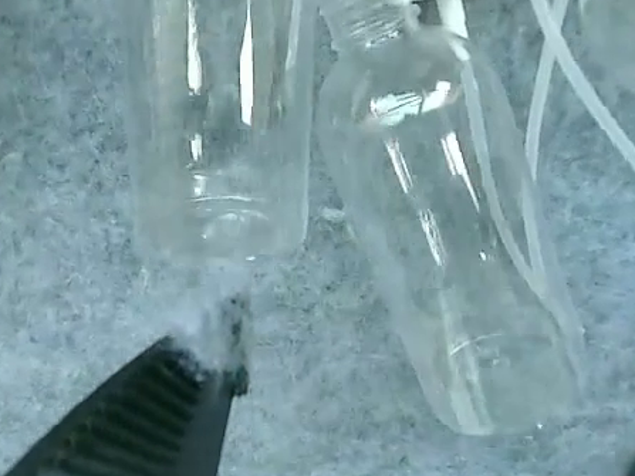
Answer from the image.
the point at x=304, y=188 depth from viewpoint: 0.173 m.
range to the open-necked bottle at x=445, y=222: 0.175 m.
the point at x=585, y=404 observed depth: 0.199 m.
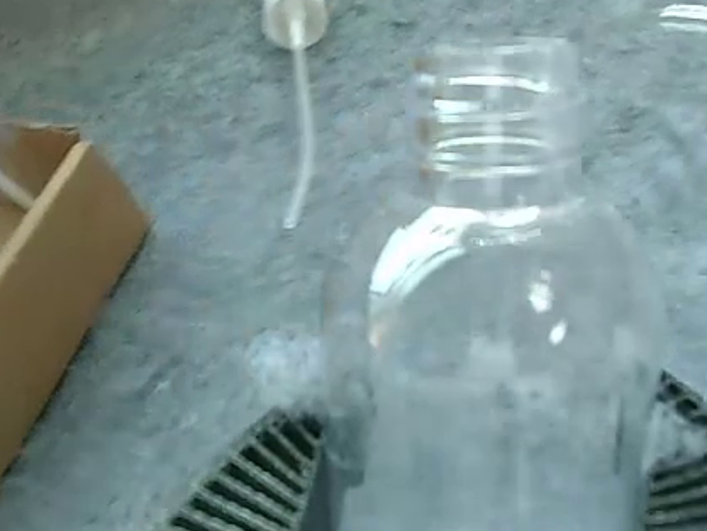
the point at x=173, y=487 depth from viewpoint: 0.204 m.
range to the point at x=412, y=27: 0.280 m.
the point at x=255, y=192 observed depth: 0.256 m.
